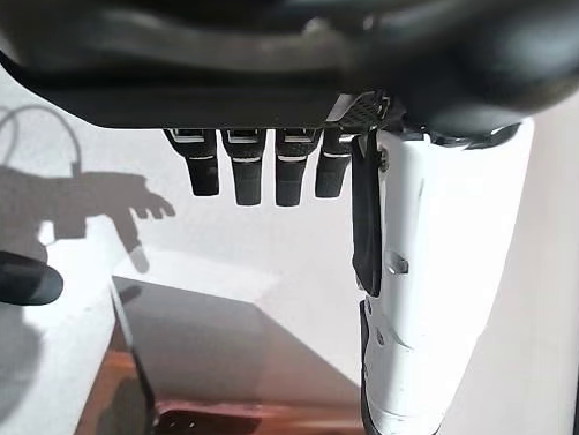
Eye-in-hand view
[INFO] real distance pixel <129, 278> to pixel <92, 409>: 20.5 centimeters
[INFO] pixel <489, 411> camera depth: 114.9 centimeters
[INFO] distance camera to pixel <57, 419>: 53.4 centimeters
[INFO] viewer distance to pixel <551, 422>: 130.9 centimeters
